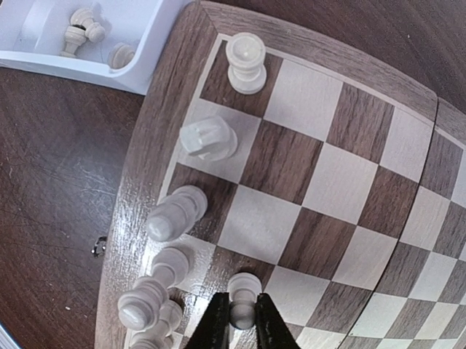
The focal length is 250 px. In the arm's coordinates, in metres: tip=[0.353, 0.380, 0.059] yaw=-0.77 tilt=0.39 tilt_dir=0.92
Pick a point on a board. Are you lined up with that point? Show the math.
Board: at (337, 203)
Going straight down, the gripper lands at: (240, 304)
Offset right in the picture ≈ 0.044 m
Offset up in the picture ≈ 0.039 m
Picture right, in the arm's axes = (cos(yaw), sin(yaw)) = (cos(-0.77), sin(-0.77)) = (0.718, -0.696)
Picture up, in the arm's axes = (-sin(yaw), cos(yaw)) = (0.696, 0.718)
Move = offset right × picture right + offset up × picture up = 0.044 × (0.718, -0.696) + 0.039 × (0.696, 0.718) = (0.059, -0.003) m
Target = tip + move = (0.353, 0.380) + (0.059, -0.003) = (0.412, 0.377) m
Distance to move = √(0.059² + (-0.003)²) = 0.059 m
Lined up (within 0.02 m)? 0.059 ≥ 0.02, so no
